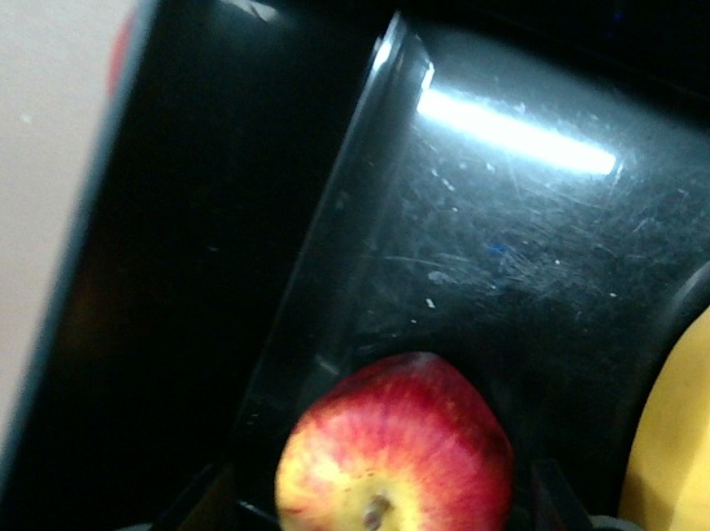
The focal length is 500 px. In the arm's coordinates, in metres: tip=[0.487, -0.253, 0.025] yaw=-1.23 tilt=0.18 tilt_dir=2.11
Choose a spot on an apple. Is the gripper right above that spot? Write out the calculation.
Apple: at (395, 474)
Going straight down, the gripper lands at: (386, 472)
Offset right in the image ~ 0.010 m
Offset up in the image ~ 0.016 m
Image right, in the arm's axes = (cos(yaw), sin(yaw)) = (cos(-1.23), sin(-1.23)) = (0.334, -0.942)
Image up, in the arm's axes = (-sin(yaw), cos(yaw)) = (0.942, 0.334)
Move = offset right * image right + offset up * image up = 0.010 * (0.334, -0.942) + 0.016 * (0.942, 0.334) = (0.018, -0.004) m
Goal = tip + move = (0.487, -0.253) + (0.018, -0.004) = (0.505, -0.257) m
Distance to move = sqrt(0.018**2 + (-0.004)**2) = 0.018 m
Lined up (within 0.02 m)? 0.018 < 0.02, so yes
